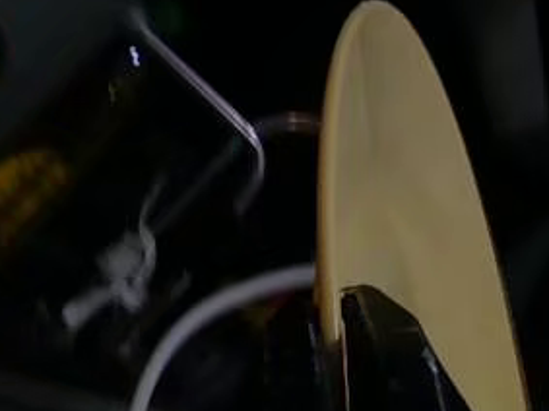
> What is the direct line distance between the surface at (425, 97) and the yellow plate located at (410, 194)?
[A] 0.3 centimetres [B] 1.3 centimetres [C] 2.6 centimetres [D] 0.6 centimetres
C
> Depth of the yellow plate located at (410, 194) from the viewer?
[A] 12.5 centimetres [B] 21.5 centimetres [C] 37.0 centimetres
B
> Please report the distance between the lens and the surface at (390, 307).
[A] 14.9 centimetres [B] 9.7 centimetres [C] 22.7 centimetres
B
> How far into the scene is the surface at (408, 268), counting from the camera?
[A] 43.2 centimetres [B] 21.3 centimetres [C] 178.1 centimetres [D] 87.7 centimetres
B
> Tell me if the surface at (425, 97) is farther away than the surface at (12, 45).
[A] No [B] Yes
A
